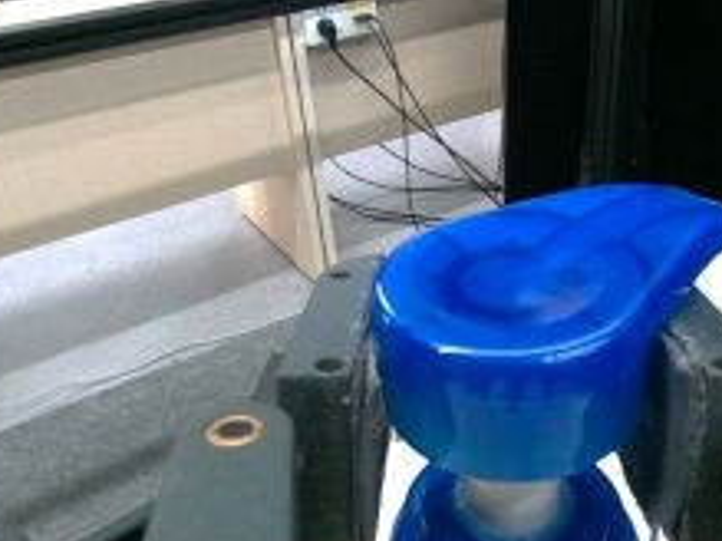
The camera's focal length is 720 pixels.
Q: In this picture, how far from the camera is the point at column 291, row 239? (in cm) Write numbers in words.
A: One hundred eighty-four centimetres.
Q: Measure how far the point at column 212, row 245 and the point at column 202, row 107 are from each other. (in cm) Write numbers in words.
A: Sixty-six centimetres.
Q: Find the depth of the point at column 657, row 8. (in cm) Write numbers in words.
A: One hundred twenty-one centimetres.
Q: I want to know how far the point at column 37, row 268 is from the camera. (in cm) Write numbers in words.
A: Two hundred six centimetres.
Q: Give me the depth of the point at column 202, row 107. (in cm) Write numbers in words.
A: One hundred forty-six centimetres.
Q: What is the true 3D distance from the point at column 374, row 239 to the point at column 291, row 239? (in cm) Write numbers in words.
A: Twenty-one centimetres.
